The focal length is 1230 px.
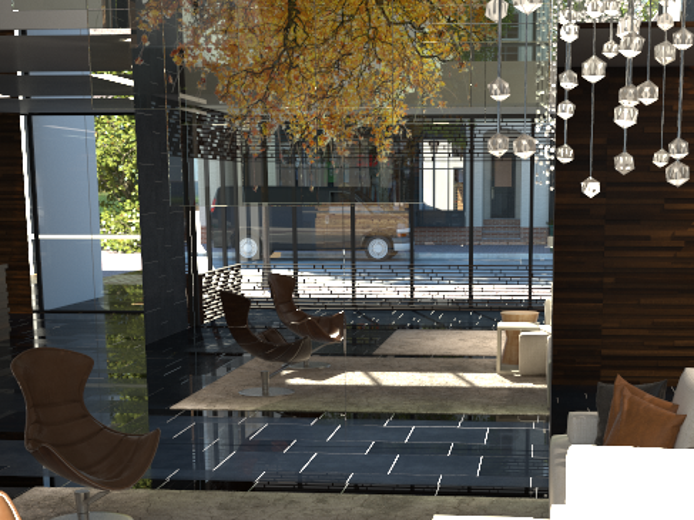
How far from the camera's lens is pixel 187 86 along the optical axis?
7.55 m

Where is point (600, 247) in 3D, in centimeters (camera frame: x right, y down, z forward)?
(227, -11, 1099)

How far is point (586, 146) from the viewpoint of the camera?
36.0 feet

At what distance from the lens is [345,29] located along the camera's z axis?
24.2ft

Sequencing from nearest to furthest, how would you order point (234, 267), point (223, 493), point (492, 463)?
1. point (223, 493)
2. point (492, 463)
3. point (234, 267)

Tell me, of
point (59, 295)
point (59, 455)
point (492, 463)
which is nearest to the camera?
point (59, 455)

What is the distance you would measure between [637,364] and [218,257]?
4.38m

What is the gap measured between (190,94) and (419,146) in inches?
62.7

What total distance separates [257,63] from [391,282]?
1.76 meters

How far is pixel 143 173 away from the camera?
858 cm

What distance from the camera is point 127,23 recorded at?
758 cm

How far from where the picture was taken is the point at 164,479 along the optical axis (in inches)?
298

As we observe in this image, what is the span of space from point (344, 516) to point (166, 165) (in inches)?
120

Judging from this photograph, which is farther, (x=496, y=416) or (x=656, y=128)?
(x=656, y=128)

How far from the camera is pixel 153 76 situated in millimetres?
7581

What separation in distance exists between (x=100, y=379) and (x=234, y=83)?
500 cm

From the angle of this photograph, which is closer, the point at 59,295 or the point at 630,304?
the point at 630,304

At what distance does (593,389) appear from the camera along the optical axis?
426 inches

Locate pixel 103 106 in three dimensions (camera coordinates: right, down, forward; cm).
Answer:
(-144, -89, 764)

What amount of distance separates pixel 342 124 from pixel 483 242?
141cm

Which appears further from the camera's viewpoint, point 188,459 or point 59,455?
point 188,459

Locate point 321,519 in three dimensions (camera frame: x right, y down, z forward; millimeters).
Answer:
(-141, 1397, 6531)

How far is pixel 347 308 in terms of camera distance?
8.42 m
